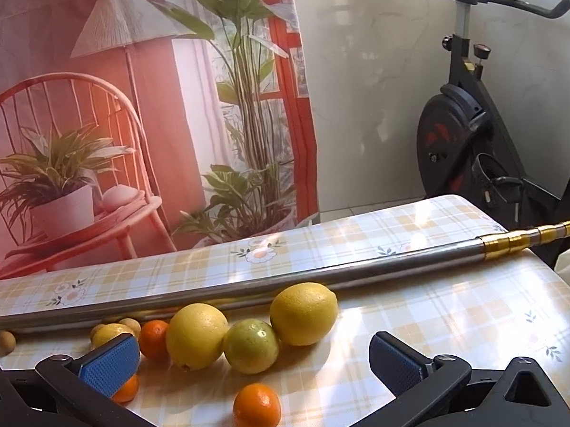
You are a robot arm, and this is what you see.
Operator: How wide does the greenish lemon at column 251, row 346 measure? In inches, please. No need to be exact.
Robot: 2
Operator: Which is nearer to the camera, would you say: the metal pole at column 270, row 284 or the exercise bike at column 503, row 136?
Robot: metal pole
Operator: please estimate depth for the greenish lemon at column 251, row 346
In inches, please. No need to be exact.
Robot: 11
